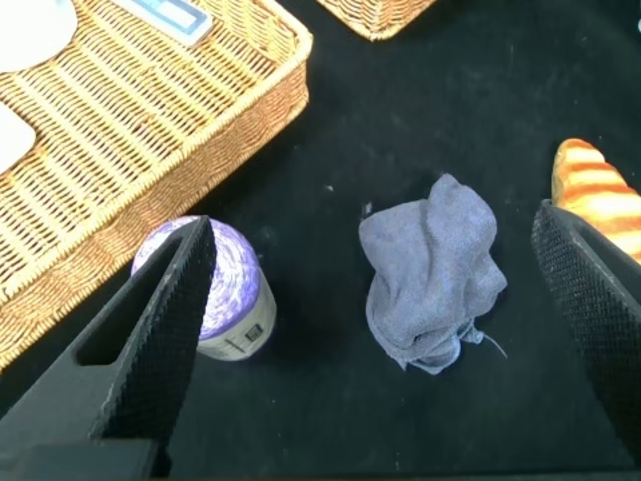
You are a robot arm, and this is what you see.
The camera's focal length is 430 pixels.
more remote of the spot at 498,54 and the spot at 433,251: The spot at 498,54
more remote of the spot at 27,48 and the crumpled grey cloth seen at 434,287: The spot at 27,48
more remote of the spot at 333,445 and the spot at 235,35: The spot at 235,35
